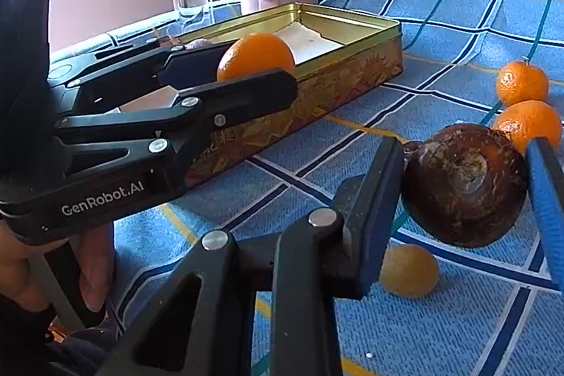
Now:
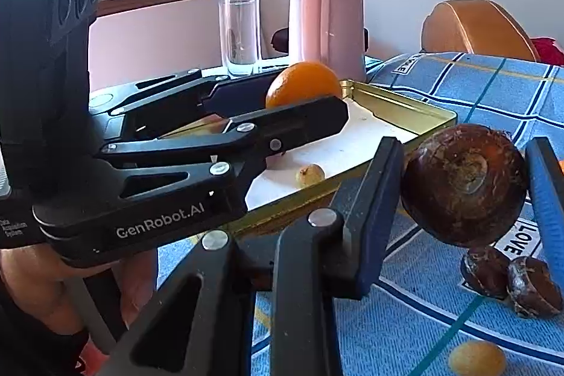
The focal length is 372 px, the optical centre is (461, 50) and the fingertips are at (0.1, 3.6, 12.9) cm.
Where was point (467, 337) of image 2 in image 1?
[396, 244]
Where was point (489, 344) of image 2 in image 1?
[417, 249]
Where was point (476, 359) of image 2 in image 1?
[401, 266]
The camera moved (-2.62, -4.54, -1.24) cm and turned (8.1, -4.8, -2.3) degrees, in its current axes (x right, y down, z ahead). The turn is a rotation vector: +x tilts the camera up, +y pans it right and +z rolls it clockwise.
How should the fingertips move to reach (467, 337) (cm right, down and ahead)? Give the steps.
Match in image 1: (396, 244)
Lens distortion: too large to triangulate
Depth ≈ 16.9 cm
Right of the camera ≈ 0.4 cm
Down from the camera ≈ 16.8 cm
From the fingertips = (right, down, depth) − fingertips = (0.4, 16.8, 16.9) − (0.1, 3.6, 12.9) = (0.3, 13.2, 4.0) cm
Between the fingers? no
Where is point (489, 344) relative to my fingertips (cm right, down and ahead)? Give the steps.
Match in image 1: (417, 249)
Lens distortion: too large to triangulate
Depth ≈ 14.6 cm
Right of the camera ≈ 1.4 cm
Down from the camera ≈ 15.1 cm
From the fingertips = (right, down, depth) − fingertips = (1.4, 15.1, 14.6) − (0.1, 3.6, 12.9) = (1.3, 11.5, 1.7) cm
Between the fingers? no
